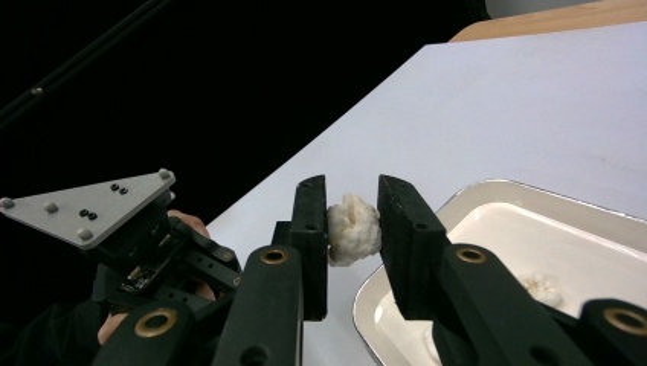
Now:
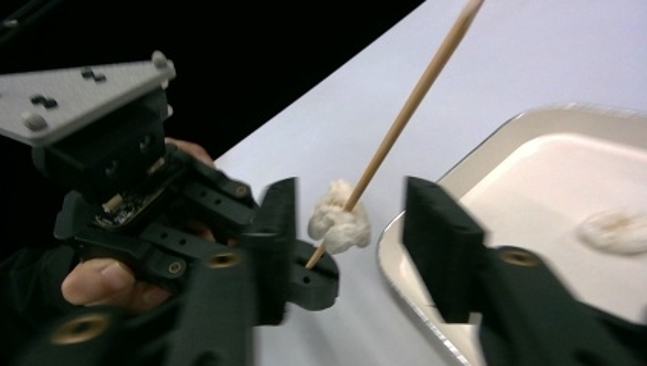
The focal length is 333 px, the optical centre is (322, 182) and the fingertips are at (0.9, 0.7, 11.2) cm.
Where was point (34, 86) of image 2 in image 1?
[79, 200]
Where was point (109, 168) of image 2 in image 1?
[131, 252]
